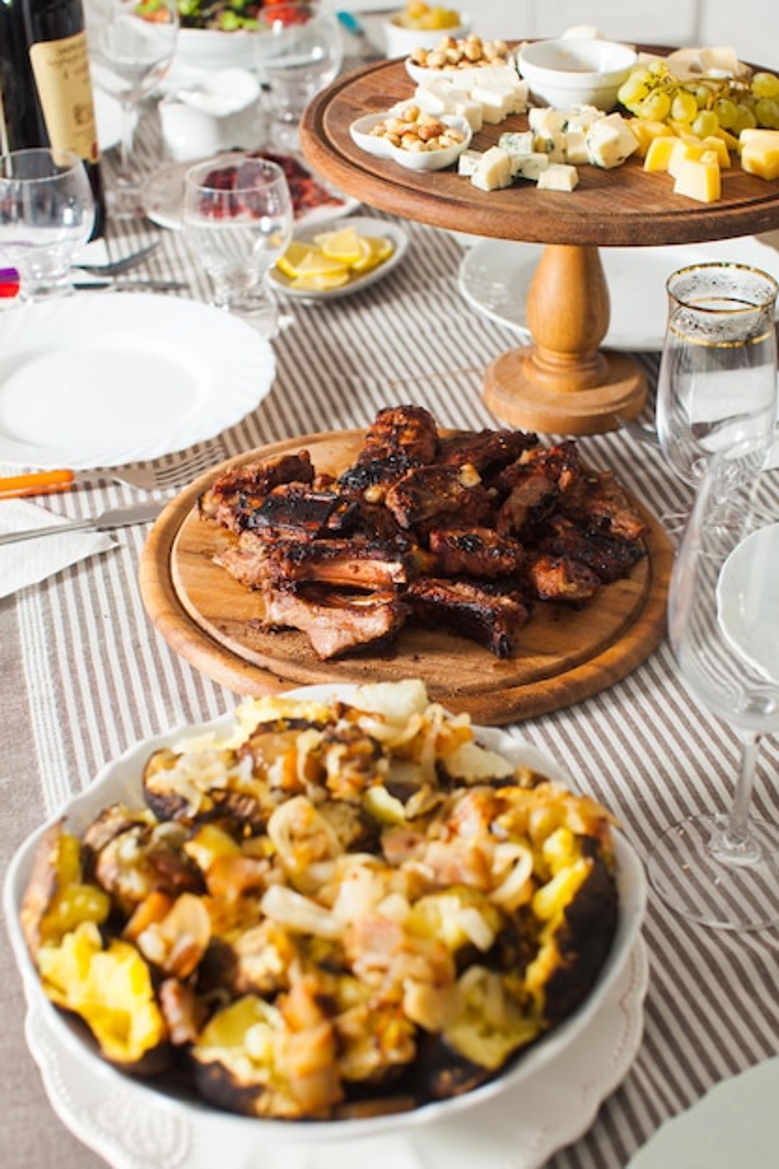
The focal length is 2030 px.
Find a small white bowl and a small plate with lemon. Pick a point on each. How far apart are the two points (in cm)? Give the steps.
Small white bowl: at (576, 71), depth ≈ 162.0 cm
Small plate with lemon: at (339, 258), depth ≈ 176.0 cm
Difference across the image ≈ 23.0 cm
Depth difference = 176.0 − 162.0 = 14.0 cm
Distance = √(difference across the image² + depth difference²) = √(23.0² + 14.0²) = 26.9 cm
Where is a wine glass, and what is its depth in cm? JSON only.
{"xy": [240, 230], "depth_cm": 163.7}
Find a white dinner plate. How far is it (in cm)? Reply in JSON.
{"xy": [172, 198], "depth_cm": 189.3}
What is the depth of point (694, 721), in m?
1.291
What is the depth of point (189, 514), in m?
1.426
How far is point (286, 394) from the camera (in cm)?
162.7
